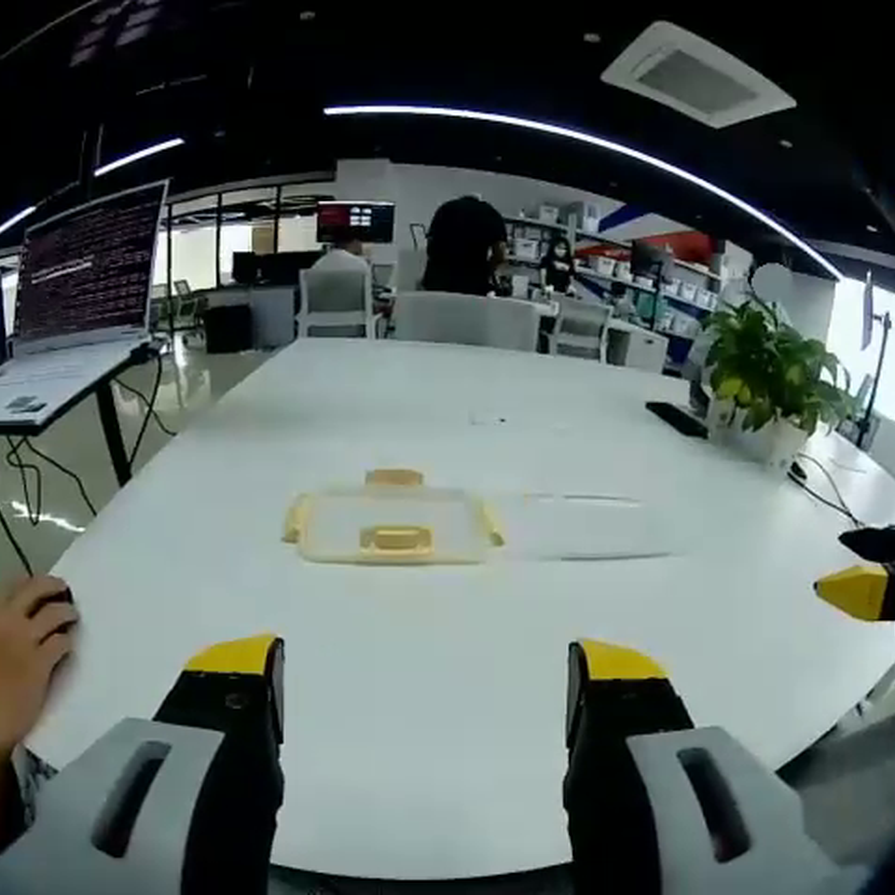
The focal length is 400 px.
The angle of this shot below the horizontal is 26 deg.
